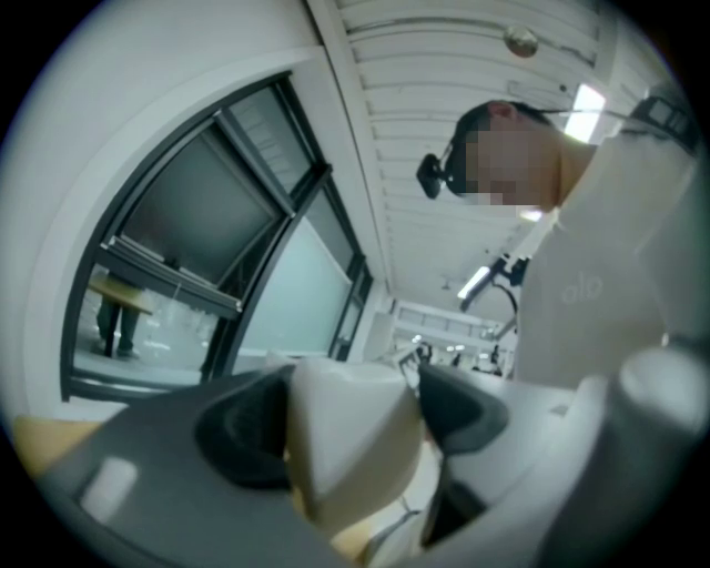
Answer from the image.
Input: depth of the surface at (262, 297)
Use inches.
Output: The camera is 48.2in from the surface at (262, 297).
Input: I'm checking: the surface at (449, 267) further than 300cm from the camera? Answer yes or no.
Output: no
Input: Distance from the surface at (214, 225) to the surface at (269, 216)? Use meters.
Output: Straight line: 0.425m.
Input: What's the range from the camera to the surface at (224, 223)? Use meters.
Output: I'd say 0.874m.
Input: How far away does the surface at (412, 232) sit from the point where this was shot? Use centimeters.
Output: Close to 225.4cm.
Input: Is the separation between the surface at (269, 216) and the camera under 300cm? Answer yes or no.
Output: yes
